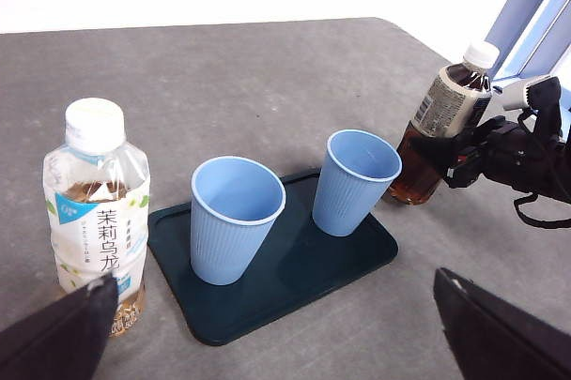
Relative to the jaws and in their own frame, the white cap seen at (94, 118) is 10.3 centimetres left, 2.0 centimetres up and 13.1 centimetres forward.
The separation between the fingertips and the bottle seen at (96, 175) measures 17.0 centimetres.
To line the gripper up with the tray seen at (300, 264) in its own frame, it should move 2.5 centimetres right and 17.9 centimetres down.
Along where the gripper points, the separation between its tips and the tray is 30.2 centimetres.
